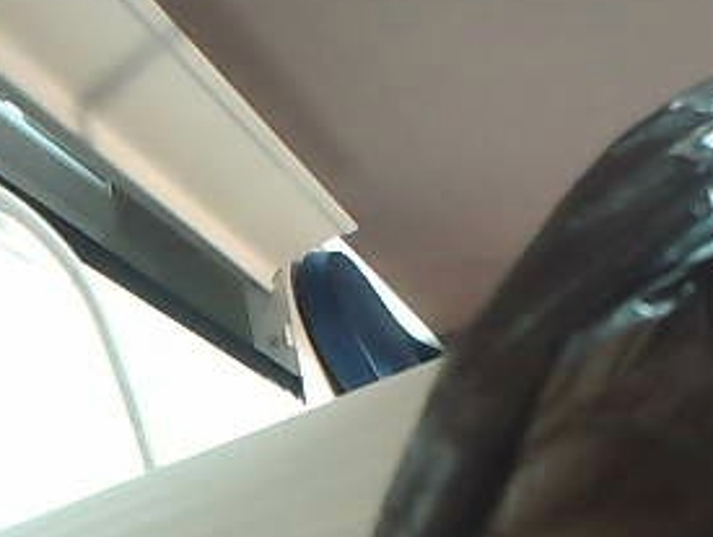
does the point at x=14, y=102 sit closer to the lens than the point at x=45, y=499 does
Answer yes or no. no
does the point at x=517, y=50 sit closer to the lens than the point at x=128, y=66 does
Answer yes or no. no
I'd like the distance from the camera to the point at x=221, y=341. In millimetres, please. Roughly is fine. 611
